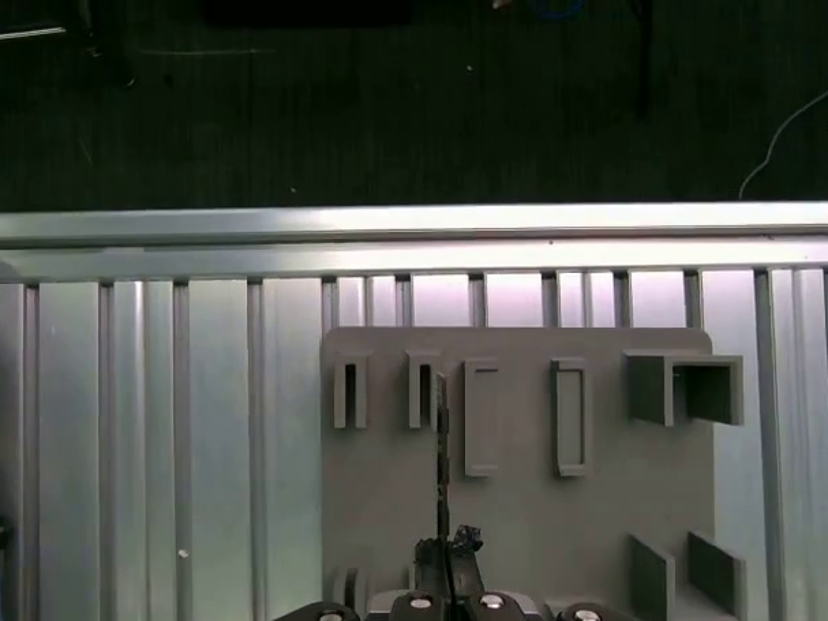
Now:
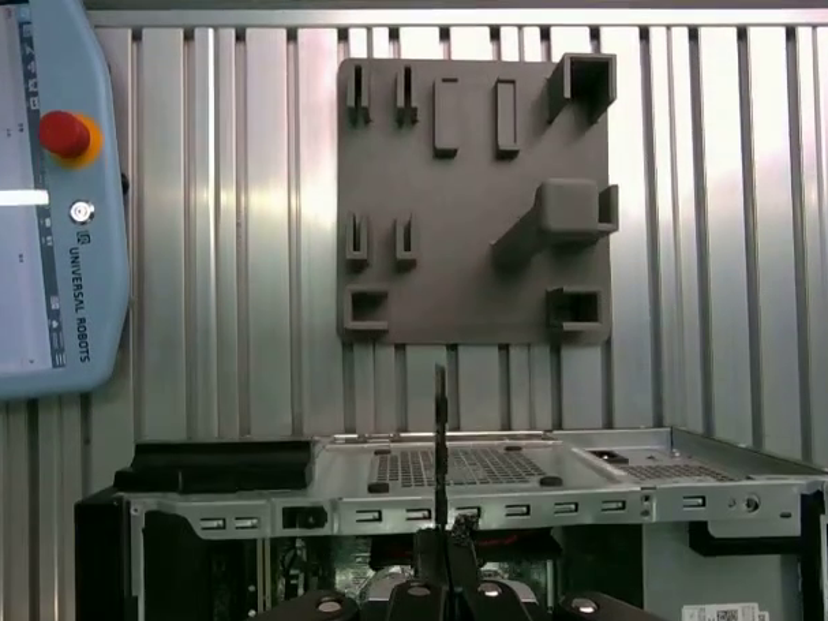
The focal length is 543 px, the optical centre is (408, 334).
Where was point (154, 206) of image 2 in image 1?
[56, 544]
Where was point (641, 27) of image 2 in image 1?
[757, 269]
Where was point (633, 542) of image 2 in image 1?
out of view
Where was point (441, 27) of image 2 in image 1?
[471, 273]
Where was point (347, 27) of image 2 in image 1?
[334, 276]
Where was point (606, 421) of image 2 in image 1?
out of view
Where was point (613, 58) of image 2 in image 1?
[737, 362]
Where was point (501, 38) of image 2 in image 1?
[558, 290]
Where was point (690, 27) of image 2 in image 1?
[827, 269]
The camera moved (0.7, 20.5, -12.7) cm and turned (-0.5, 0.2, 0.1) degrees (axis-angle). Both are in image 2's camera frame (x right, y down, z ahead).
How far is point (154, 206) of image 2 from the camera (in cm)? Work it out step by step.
Match in image 1: (56, 544)
Lens distortion: small
With the camera's turn undone = (56, 544) rotated by (0.5, -0.2, -0.1) degrees = (55, 540)
Shift in y = 540 - 206 = 334 px
Pixels from centre = 540 - 334 = 206 px
Depth = (focal length * move down - pixels from centre * move ahead) / shift = (543 * 20.5 - 206 * (-12.7)) / 334 = (11131.5 - (-2616.2)) / 334 = 13747.7 / 334 = 41.2 cm
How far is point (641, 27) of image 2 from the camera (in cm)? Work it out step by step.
Match in image 1: (757, 269)
Lens distortion: small
With the camera's turn undone = (757, 269) rotated by (0.5, -0.2, -0.1) degrees = (755, 264)
Shift in y = 264 - 27 = 237 px
Pixels from centre = 264 - 334 = -70 px
Depth = (focal length * move down - pixels from centre * move ahead) / shift = (543 * 20.5 - (-70) * (-12.7)) / 237 = (11131.5 - 889) / 237 = 10242.5 / 237 = 43.2 cm
